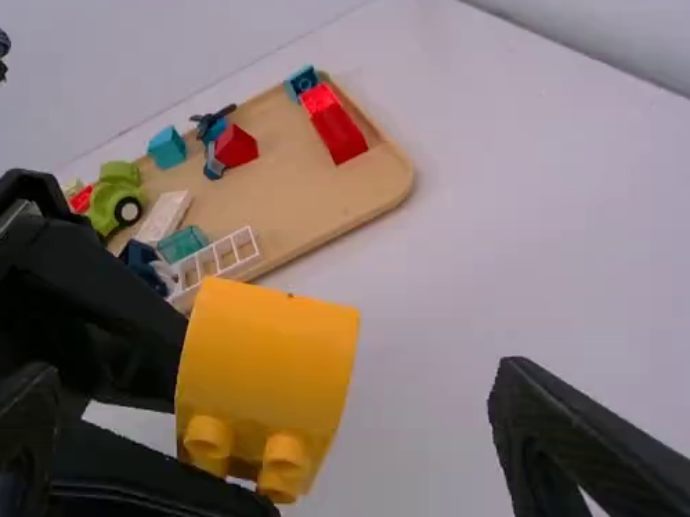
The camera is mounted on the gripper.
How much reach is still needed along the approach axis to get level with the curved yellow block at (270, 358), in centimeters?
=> 0.7 cm
